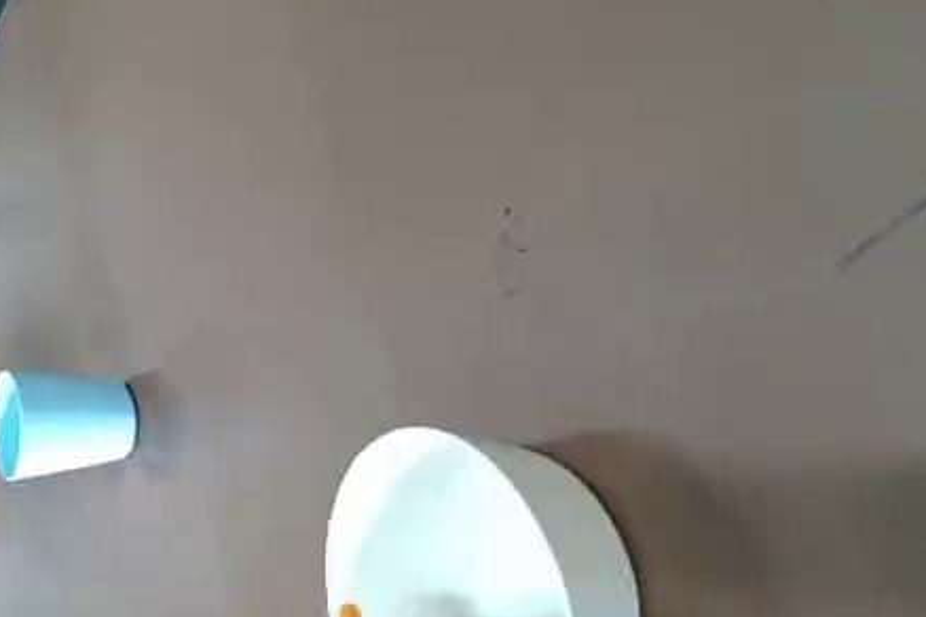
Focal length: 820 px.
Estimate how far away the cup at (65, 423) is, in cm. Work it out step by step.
Physical size ~ 6.4 cm
Edges: (65, 377), (65, 470)
Size in the image = 470 - 377 = 93 px
Distance = focal length * physical size / size in the image = 820 * 6.4 / 93 = 56.4 cm
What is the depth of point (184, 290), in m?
0.511
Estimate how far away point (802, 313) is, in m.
0.206
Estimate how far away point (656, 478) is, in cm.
24.4
